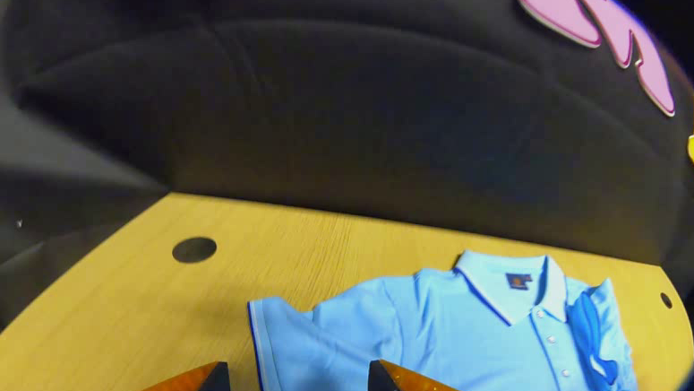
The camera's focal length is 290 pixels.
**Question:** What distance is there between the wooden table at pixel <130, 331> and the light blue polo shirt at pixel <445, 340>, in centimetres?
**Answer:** Best guess: 27.0 centimetres.

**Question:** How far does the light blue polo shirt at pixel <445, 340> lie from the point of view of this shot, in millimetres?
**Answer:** About 207 millimetres from the camera.

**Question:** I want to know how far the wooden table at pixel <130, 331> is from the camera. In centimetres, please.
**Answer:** Roughly 15.8 centimetres.

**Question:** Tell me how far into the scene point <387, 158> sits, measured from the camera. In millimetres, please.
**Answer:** 302 millimetres from the camera.

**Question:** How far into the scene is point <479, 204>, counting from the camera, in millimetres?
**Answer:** That's 328 millimetres.

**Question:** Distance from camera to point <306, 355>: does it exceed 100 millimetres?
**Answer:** yep

